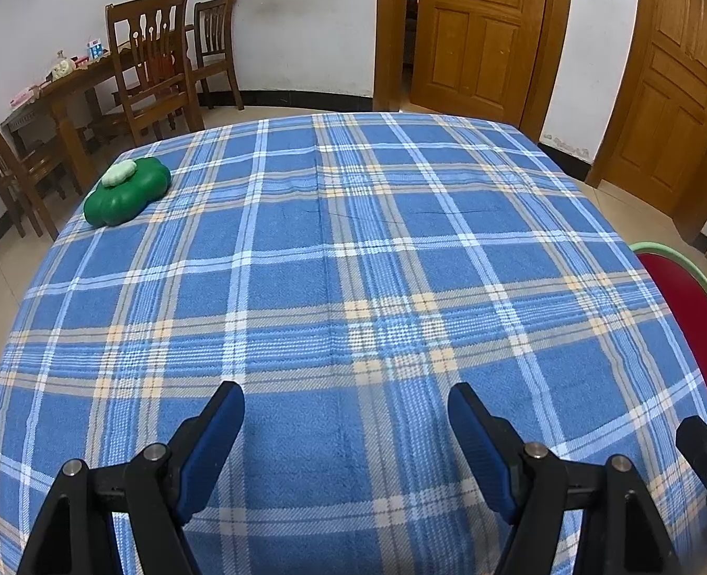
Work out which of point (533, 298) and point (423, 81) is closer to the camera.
point (533, 298)

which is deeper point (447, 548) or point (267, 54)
point (267, 54)

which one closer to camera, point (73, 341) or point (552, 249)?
point (73, 341)

